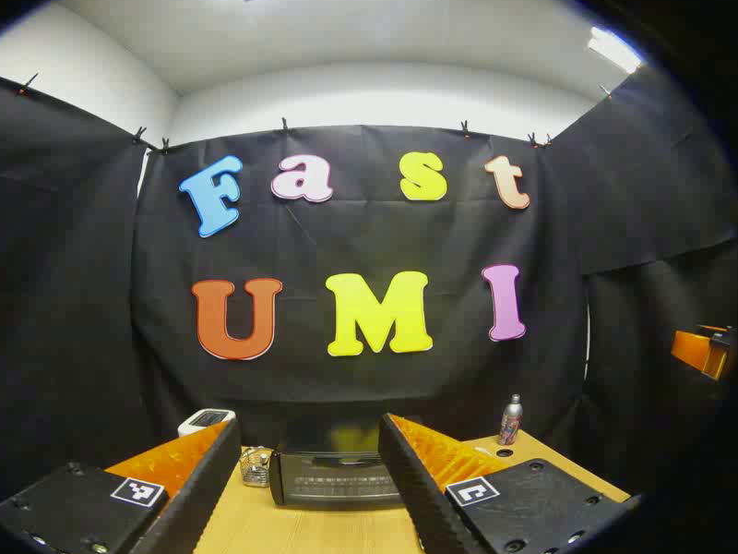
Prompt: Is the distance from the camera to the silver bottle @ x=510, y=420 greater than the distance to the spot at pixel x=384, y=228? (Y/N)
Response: N

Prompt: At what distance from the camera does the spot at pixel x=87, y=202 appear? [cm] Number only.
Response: 59.2

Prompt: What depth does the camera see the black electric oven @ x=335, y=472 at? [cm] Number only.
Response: 44.6

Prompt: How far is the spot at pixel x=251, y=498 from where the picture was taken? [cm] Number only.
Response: 45.5

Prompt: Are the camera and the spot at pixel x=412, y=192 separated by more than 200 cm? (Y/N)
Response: N

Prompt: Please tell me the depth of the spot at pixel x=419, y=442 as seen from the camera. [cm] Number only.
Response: 10.8

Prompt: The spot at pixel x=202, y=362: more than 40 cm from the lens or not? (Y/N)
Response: Y

